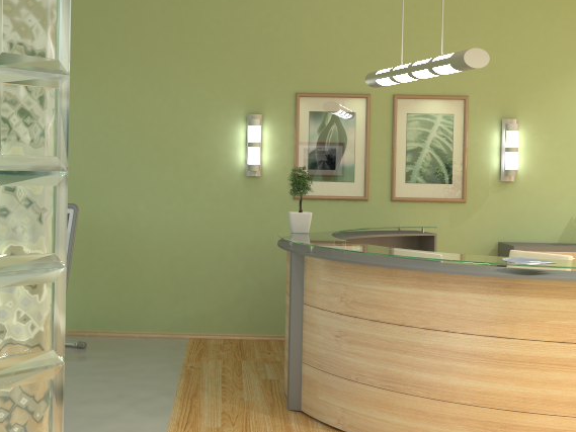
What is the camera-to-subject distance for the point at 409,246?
8.21m

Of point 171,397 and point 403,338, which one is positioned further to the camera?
point 171,397

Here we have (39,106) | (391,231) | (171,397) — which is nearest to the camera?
(39,106)

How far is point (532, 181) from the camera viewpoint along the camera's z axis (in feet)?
28.2

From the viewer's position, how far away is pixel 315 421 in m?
5.85

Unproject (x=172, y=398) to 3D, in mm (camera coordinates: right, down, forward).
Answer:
(-806, 1270, 6267)

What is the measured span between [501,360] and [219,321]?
3923 mm

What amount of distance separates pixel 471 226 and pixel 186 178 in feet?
8.85

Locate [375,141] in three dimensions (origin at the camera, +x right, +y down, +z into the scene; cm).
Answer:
(81, -70, 849)

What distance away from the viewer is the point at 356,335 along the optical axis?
18.0 ft

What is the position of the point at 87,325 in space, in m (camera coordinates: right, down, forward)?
(-1.89, 1.04, 8.40)

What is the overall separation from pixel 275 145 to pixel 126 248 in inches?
67.5

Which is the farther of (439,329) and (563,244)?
(563,244)

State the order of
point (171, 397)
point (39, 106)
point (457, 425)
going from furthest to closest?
point (171, 397) → point (457, 425) → point (39, 106)

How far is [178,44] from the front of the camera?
831 centimetres

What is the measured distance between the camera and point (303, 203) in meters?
8.48

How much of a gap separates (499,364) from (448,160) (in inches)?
149

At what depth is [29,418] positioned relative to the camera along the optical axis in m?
1.80

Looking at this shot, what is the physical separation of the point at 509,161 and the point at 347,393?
12.1 feet

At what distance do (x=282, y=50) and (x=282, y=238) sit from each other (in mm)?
2745

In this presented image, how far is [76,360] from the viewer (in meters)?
7.32

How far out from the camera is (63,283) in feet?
6.04
